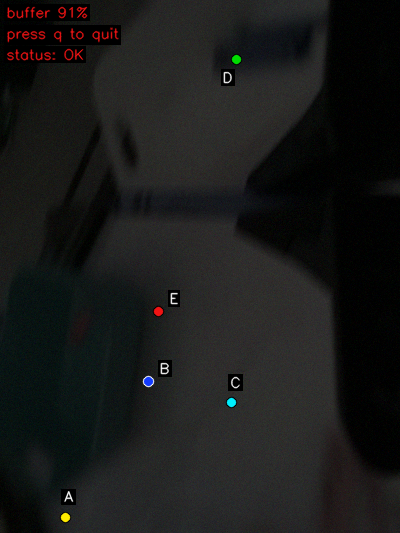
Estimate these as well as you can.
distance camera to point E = 41.2cm
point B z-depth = 42.0cm
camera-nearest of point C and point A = Point C
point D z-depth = 31.7cm
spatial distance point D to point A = 59.9cm
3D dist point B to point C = 11.3cm
